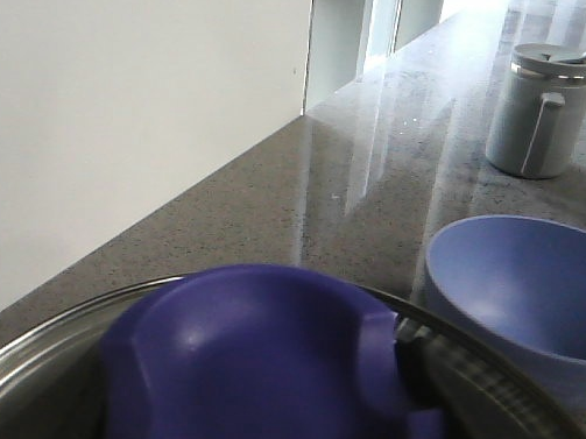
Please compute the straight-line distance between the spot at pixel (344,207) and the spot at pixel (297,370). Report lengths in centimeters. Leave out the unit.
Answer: 44
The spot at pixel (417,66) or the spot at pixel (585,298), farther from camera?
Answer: spot at pixel (417,66)
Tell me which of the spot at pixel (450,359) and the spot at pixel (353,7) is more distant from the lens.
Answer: spot at pixel (353,7)
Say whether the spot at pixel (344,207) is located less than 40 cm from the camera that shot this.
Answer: no
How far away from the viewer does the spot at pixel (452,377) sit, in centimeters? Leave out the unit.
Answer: 11
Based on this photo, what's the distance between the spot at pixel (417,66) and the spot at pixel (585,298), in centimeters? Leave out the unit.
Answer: 63
